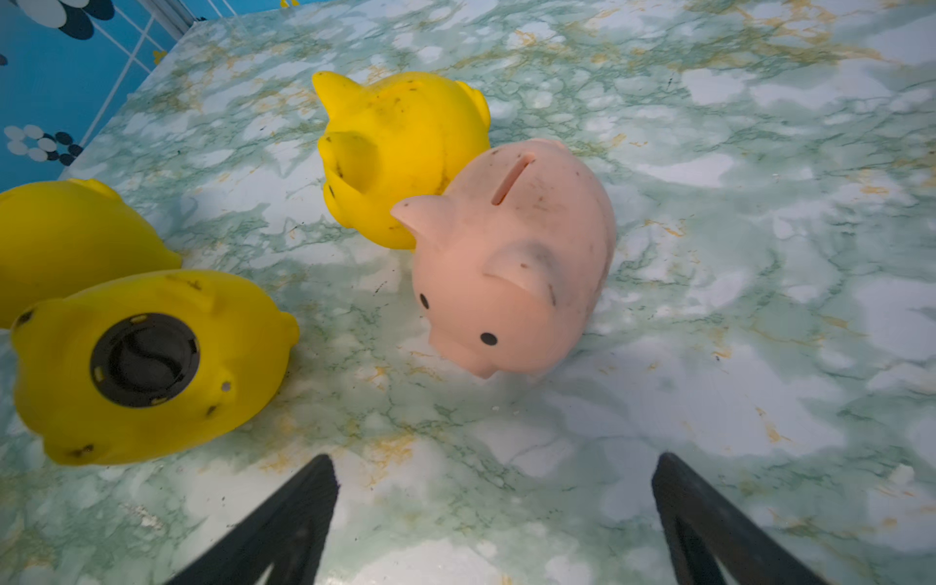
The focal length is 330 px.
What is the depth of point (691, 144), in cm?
25.6
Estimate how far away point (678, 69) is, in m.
0.292
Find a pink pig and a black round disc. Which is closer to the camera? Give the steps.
Pink pig: at (515, 236), depth ≈ 13.3 cm
Black round disc: at (144, 356), depth ≈ 16.4 cm
Compare the depths: 13.3 < 16.4
Closer to the camera: pink pig
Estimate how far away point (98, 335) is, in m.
0.153
